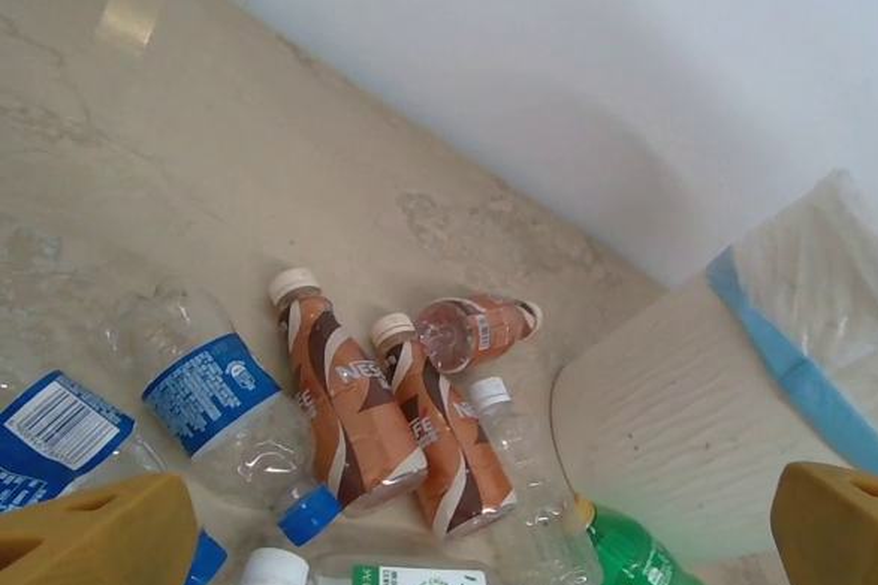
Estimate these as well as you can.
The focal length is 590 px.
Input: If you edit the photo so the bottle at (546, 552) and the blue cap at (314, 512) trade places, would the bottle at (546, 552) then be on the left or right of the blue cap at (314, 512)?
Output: Left
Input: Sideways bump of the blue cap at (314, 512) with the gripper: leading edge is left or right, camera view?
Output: Left
